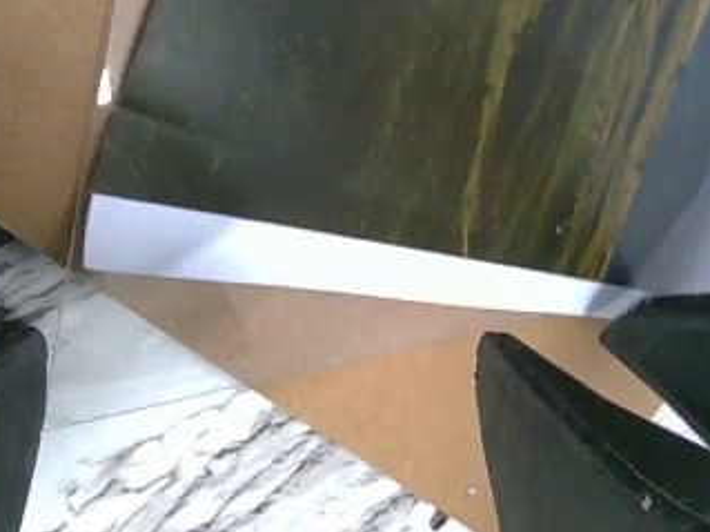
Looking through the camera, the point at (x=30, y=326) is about 14.5 cm away.
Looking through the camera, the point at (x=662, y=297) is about 33.1 cm away.
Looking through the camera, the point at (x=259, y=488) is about 21.6 cm away.
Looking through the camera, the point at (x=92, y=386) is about 16.2 cm away.
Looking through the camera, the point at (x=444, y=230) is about 21.2 cm away.
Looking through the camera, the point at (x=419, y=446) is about 25.5 cm away.
